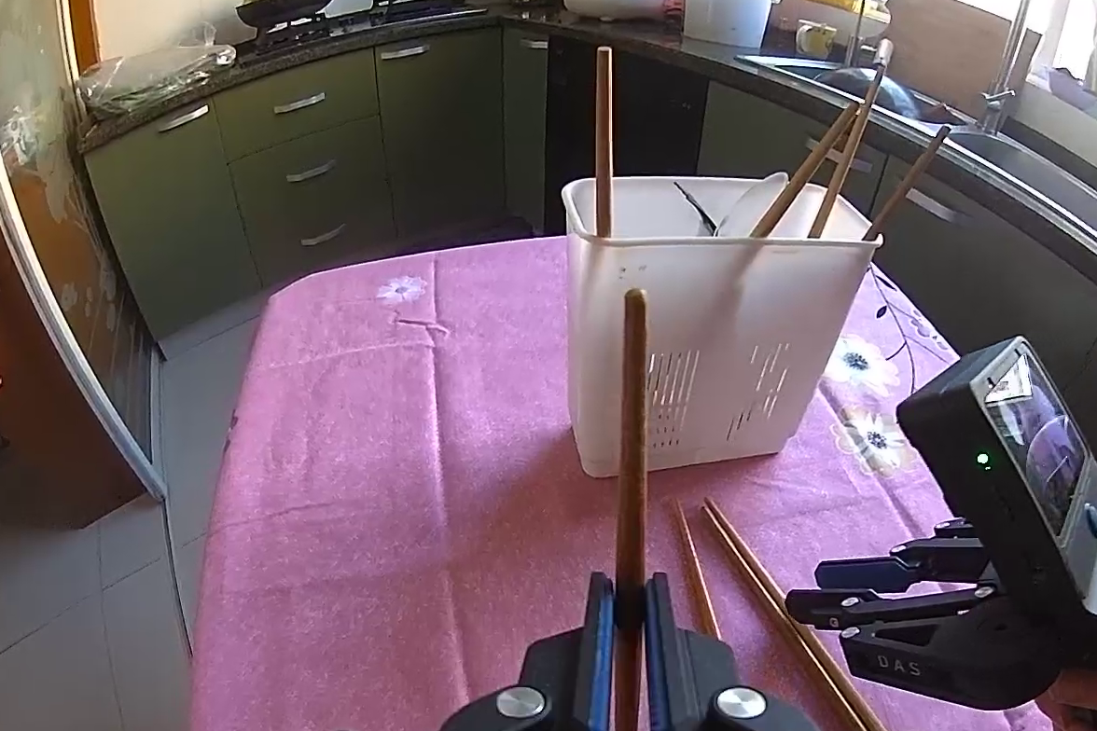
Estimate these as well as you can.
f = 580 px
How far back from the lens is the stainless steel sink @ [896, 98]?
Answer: It's about 0.854 meters away.
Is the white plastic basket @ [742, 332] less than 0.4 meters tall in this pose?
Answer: Yes.
